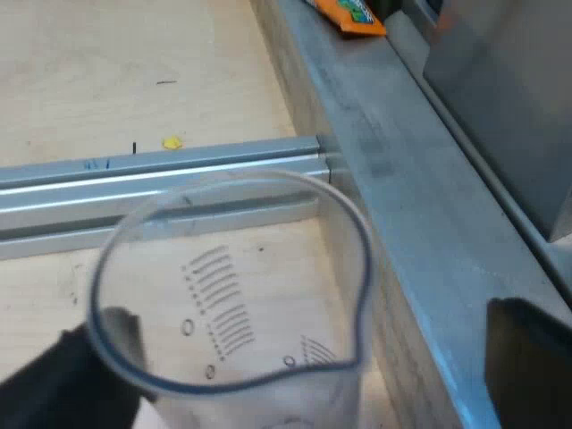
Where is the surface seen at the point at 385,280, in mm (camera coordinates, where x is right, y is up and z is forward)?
(33, -18, 191)

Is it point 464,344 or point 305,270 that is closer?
point 464,344

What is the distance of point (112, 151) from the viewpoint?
299mm

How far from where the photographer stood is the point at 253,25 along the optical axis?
0.404 m

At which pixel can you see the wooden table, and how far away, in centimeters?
(89,71), 35.4 centimeters

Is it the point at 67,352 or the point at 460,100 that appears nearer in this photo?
the point at 67,352

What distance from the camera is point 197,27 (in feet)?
1.312

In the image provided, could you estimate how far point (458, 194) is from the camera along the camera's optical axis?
0.210 meters

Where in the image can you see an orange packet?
[353, 16]

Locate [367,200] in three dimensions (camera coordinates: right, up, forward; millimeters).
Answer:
(28, 10, 207)

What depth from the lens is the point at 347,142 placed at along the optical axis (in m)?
0.231

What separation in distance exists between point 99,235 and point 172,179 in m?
0.043

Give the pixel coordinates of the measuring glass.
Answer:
(232, 286)

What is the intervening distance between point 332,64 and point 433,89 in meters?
0.051

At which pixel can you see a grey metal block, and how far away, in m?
(402,170), 0.219 m

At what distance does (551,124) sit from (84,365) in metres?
0.166

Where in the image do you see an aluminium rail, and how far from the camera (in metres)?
[161,174], 0.247 metres

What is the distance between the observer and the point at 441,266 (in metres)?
0.185

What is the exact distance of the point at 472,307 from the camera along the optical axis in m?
0.174

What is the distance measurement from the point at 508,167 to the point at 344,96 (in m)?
0.083

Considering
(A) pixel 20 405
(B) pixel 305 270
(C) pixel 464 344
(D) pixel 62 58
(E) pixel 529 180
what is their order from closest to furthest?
1. (A) pixel 20 405
2. (C) pixel 464 344
3. (E) pixel 529 180
4. (B) pixel 305 270
5. (D) pixel 62 58

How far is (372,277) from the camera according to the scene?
0.205 meters
